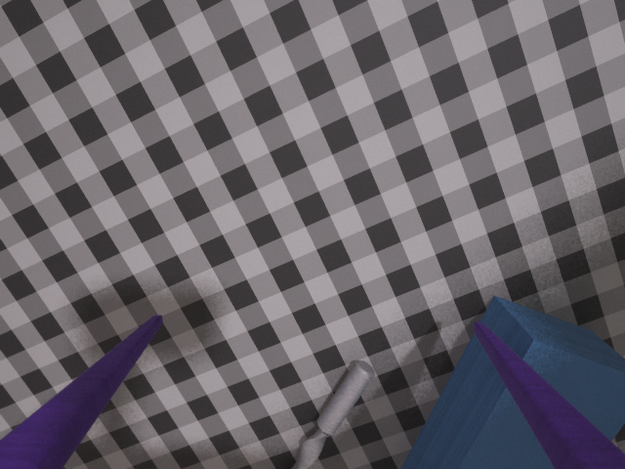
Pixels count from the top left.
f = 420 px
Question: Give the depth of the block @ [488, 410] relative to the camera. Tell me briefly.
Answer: Looks like 0.137 m.

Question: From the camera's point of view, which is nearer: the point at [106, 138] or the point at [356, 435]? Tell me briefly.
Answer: The point at [106, 138] is closest.

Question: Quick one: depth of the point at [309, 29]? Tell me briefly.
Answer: Maybe 0.136 m.

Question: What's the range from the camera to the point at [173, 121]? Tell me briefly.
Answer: Around 0.145 m.

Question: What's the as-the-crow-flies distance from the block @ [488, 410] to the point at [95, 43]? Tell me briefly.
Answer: Roughly 0.177 m in a straight line.

